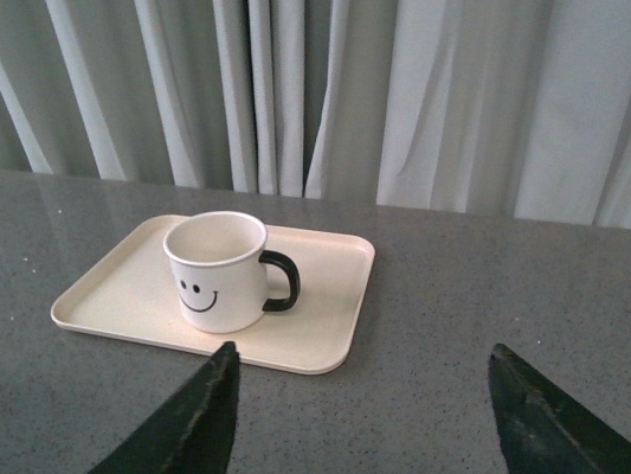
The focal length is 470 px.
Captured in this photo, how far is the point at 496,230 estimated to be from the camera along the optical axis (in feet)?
2.077

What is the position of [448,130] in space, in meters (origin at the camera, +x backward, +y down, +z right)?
(-0.591, -0.133, 0.167)

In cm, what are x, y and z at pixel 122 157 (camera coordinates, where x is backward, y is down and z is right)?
(-77.4, -12.9, -31.3)

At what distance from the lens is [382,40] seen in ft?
1.922

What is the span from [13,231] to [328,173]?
0.444 m

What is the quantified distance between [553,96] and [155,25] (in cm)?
51.0

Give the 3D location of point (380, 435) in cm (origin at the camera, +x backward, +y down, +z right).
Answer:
(-35.5, 15.2, 5.0)

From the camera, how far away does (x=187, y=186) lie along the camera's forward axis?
782 mm

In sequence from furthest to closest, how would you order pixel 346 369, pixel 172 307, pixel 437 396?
pixel 172 307, pixel 346 369, pixel 437 396

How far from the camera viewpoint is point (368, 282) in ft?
1.737

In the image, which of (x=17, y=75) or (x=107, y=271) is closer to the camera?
(x=107, y=271)

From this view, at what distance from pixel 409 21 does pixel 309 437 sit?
0.444m

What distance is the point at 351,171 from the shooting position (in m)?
0.702

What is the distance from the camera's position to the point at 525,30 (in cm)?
54.2

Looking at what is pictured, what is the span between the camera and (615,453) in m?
0.066

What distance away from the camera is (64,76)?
745 millimetres

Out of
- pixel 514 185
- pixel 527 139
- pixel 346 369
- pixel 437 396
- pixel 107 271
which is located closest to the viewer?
pixel 437 396

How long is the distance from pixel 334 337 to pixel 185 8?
0.488m

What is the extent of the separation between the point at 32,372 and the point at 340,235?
1.174ft

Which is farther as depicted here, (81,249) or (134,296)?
(81,249)

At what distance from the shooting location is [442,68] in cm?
54.1

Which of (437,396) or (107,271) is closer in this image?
(437,396)

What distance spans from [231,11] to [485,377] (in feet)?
1.702
